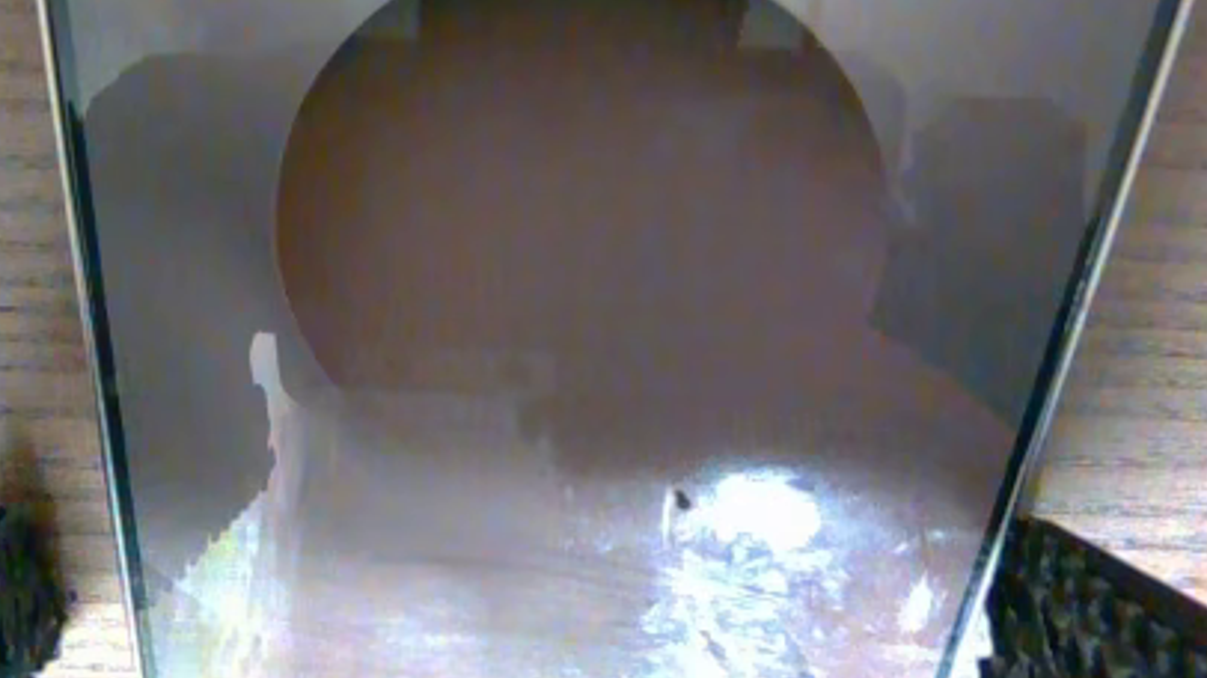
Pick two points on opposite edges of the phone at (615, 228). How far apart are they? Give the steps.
True size ≈ 8.5 cm
Opposite edges: (72, 228), (1110, 228)
Size in the image = 1110 − 72 = 1038 px
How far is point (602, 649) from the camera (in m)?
0.096
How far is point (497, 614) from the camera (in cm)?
9.4
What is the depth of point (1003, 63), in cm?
7.2
